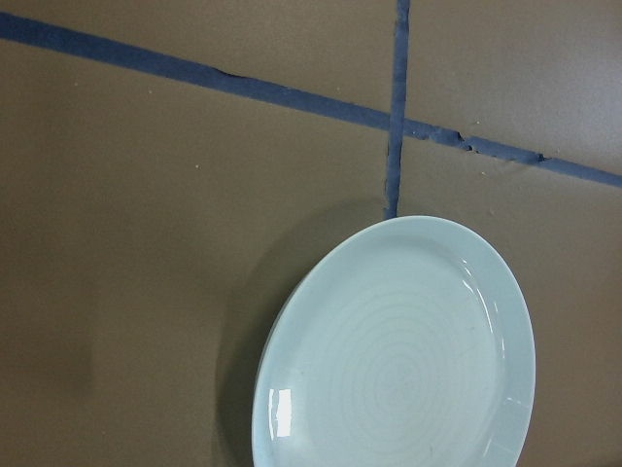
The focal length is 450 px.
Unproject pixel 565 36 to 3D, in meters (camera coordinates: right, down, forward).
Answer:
(0.184, -0.145, 0.326)

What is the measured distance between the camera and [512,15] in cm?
29.8

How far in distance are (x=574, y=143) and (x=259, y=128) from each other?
0.820 feet

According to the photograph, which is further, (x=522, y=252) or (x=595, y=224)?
(x=595, y=224)

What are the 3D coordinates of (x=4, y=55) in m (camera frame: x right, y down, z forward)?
(-0.112, -0.066, 0.164)

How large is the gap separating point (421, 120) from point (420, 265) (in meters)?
0.083

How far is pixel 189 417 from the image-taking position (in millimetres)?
198

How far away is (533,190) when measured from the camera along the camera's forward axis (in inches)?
12.19

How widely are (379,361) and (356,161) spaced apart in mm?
108

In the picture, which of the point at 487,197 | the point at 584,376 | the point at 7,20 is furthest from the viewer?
the point at 584,376

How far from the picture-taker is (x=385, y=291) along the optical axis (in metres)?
0.245

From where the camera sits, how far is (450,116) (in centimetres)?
27.2

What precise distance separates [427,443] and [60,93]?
25.4 centimetres

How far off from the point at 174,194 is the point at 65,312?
6.3cm

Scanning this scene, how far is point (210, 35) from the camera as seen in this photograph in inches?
7.92

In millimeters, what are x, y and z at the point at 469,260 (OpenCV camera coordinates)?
(93, 14, 266)

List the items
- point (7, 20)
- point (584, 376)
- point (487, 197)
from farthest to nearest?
1. point (584, 376)
2. point (487, 197)
3. point (7, 20)

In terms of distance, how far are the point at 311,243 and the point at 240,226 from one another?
1.50 inches

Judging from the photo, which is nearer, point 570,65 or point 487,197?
point 487,197

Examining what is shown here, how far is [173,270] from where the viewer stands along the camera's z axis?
194mm

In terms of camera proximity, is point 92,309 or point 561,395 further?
point 561,395

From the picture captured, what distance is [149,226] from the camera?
7.45 inches

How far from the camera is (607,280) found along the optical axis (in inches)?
13.98
